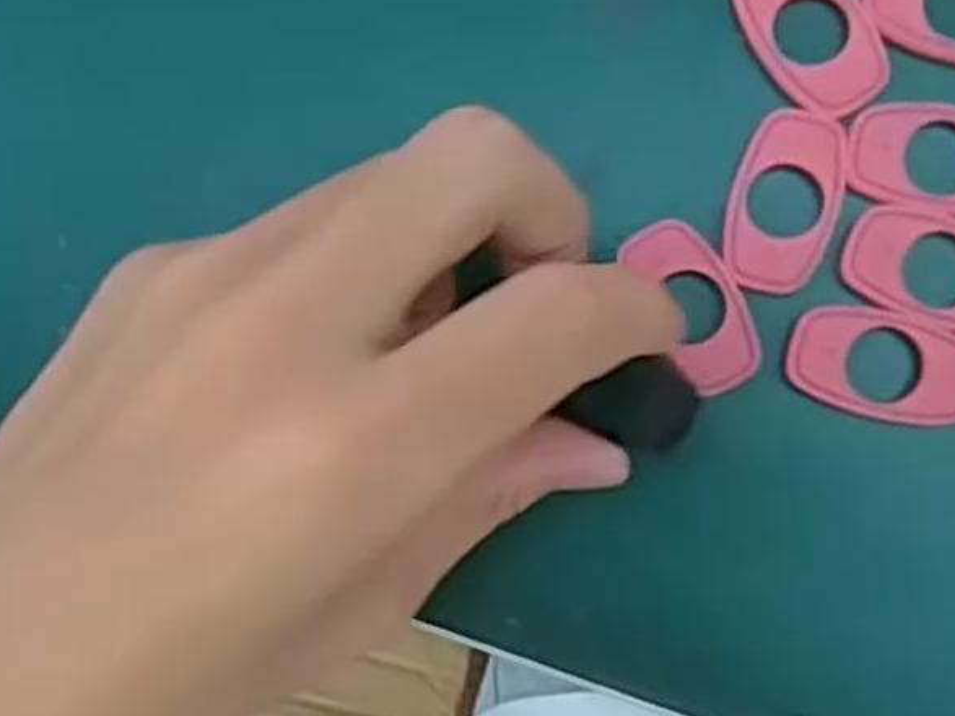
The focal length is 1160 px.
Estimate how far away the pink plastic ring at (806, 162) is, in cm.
20.4
